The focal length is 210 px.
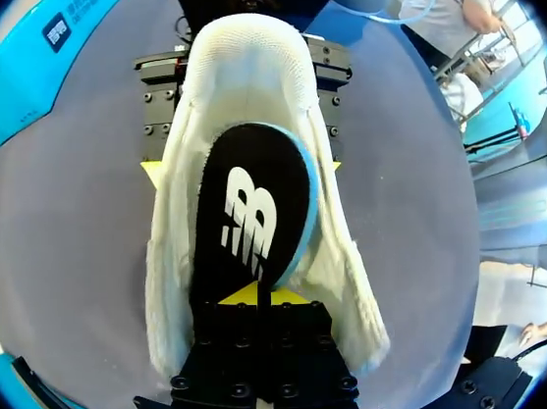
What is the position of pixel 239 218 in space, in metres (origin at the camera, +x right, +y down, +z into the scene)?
(-0.016, 0.006, 0.097)

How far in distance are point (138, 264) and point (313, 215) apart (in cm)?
14.1

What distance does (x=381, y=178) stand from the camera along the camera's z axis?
0.189 m

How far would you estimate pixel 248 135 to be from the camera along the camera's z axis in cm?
8.4

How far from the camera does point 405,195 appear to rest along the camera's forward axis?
7.58 inches

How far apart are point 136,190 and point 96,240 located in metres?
0.060

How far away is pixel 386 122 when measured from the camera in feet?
0.669

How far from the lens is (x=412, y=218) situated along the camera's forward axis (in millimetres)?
191

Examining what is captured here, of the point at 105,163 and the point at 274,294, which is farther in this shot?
the point at 105,163

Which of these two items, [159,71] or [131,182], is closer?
[159,71]

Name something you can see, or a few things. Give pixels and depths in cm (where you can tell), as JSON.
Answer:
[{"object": "shoe", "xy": [346, 287]}, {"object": "black insole", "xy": [247, 212], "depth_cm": 9.5}]

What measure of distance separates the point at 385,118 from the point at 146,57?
241mm

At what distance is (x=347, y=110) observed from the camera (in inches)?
7.63

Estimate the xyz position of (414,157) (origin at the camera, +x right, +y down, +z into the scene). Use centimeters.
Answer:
(17.2, -5.6, 20.5)

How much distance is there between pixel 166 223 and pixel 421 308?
27.2 cm

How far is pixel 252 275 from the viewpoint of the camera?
0.337 feet

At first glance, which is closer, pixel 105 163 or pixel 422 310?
pixel 105 163

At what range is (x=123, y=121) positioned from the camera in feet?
0.486
